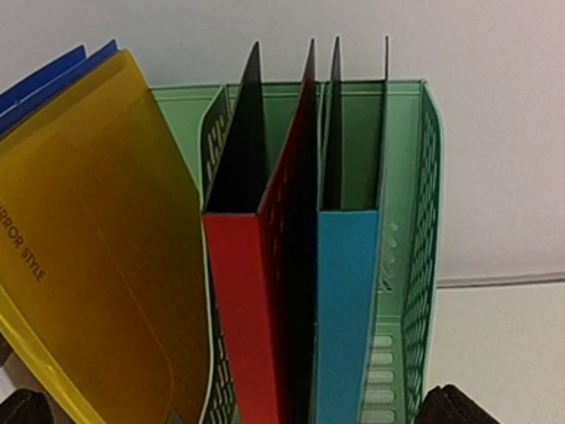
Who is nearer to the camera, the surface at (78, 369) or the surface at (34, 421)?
Comparing the surface at (78, 369) with the surface at (34, 421), the nearer to the camera is the surface at (34, 421).

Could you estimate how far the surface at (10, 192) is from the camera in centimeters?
The distance from the camera to the surface at (10, 192) is 23 cm.

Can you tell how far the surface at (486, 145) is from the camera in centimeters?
The surface at (486, 145) sits 51 cm from the camera.

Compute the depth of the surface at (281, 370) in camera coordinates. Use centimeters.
In this image, the depth of the surface at (281, 370) is roughly 22 cm.

